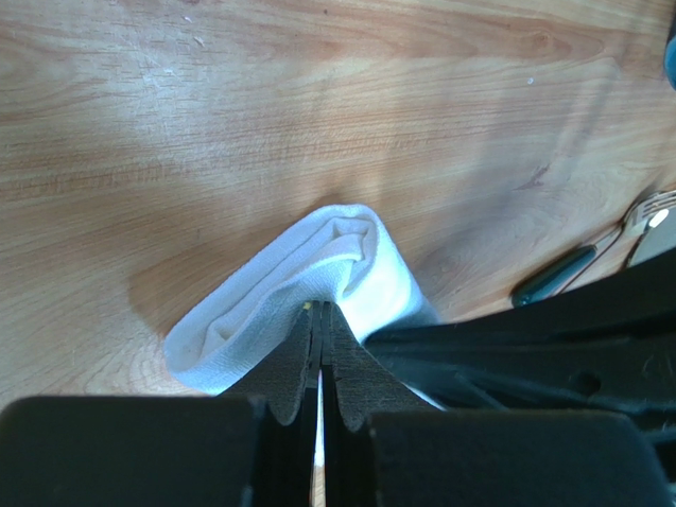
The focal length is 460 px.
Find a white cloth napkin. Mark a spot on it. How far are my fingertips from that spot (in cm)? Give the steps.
Where the fingertips would meet: pixel (321, 313), depth ≈ 14.9 cm
White cloth napkin: pixel (331, 260), depth ≈ 14.4 cm
Forward = object depth − fingertip depth = 14.4 − 14.9 = -0.5 cm
Right of the fingertips ≈ 0.3 cm
Down from the fingertips ≈ -1.7 cm
Straight-line distance = √(forward² + right² + down²) = √((-0.5)² + 0.3² + (-1.7)²) = 1.8 cm
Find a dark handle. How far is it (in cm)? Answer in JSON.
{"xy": [544, 283], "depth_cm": 28.8}
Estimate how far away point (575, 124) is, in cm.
22.7
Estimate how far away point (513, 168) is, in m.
0.212
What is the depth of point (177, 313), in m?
0.137
